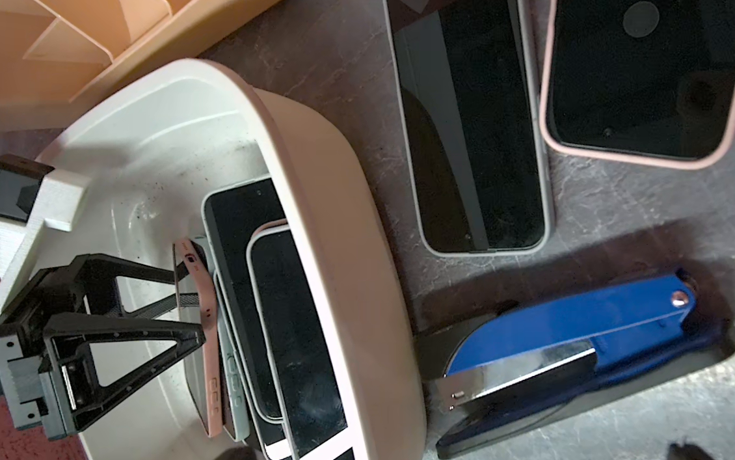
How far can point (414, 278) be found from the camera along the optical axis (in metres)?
0.27

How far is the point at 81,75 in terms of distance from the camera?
1.311 feet

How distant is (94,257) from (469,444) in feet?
1.07

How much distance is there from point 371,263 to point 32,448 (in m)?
0.77

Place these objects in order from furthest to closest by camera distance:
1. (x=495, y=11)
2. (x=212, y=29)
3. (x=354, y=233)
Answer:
1. (x=212, y=29)
2. (x=354, y=233)
3. (x=495, y=11)

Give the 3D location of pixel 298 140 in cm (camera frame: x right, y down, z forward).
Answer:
(-3.1, -4.0, 22.2)

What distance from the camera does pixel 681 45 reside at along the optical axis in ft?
0.48

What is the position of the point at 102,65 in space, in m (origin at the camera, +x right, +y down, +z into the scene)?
(-0.209, -0.126, 0.408)

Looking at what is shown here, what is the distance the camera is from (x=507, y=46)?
0.19 metres

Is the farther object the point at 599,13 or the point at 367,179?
the point at 367,179

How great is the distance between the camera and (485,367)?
0.21 meters

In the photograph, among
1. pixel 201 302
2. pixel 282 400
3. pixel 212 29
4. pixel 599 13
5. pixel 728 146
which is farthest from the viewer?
pixel 201 302

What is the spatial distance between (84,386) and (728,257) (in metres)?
0.37

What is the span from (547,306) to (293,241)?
0.16 metres

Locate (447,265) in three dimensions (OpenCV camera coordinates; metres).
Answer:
(0.047, 0.019, 0.248)

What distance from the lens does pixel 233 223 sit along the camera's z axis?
0.31 metres

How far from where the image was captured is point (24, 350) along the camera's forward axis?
0.31 meters

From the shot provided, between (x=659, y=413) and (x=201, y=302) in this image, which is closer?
(x=659, y=413)

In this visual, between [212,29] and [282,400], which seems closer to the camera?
[282,400]

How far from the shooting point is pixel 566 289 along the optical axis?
0.20m

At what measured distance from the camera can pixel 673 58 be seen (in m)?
0.15

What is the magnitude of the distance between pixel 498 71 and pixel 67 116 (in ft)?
1.26

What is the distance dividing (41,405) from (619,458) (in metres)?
0.34
